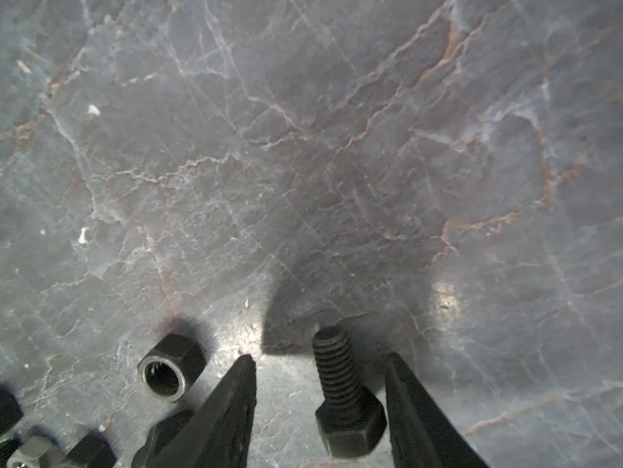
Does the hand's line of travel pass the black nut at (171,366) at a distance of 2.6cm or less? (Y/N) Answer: N
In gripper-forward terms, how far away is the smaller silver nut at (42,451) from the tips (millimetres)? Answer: 10mm
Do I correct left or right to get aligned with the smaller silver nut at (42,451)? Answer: left
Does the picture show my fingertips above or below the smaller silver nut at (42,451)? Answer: above
